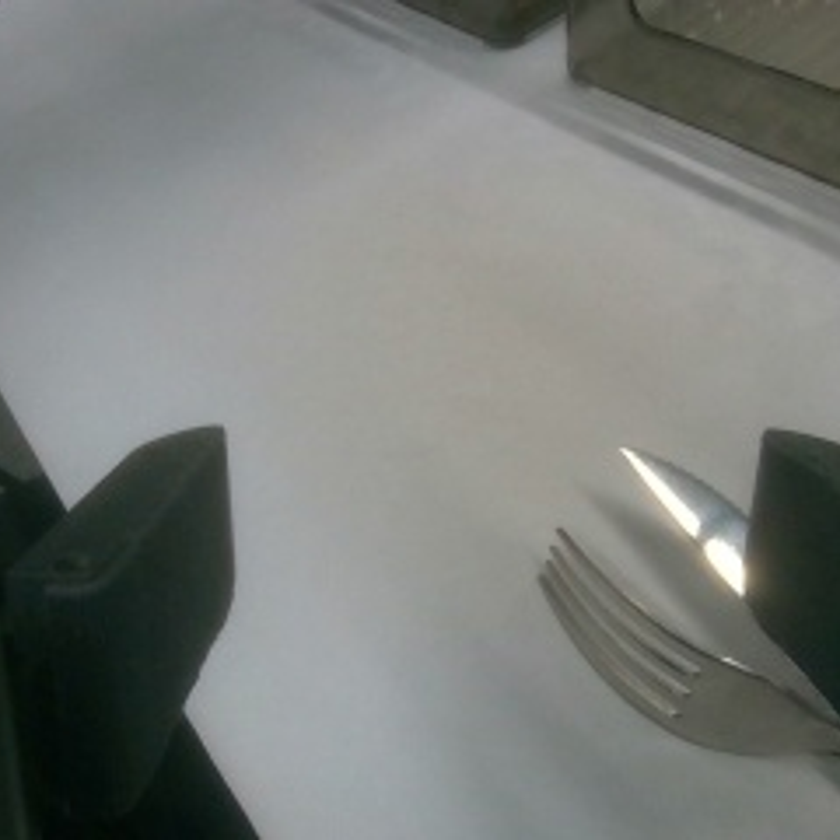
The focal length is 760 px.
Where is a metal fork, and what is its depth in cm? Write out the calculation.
Pixel: (701, 694)
Opposite edges: (661, 722), (706, 655)
Apparent span = sqrt((706 - 661)^2 + (722 - 655)^2) = 81 px
Actual span ≈ 1.8 cm
Depth = focal length * actual span / apparent span = 760 * 1.8 / 81 = 16.9 cm
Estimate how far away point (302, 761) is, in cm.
16.4
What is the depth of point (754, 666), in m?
0.162
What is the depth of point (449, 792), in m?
0.156
